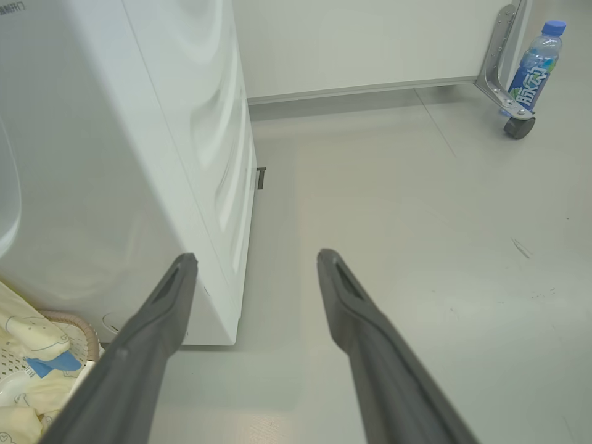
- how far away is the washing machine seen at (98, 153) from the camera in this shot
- 0.178 metres
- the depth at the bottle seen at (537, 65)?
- 0.710 metres
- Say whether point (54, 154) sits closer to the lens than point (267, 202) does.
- yes
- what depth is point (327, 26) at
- 0.664 metres
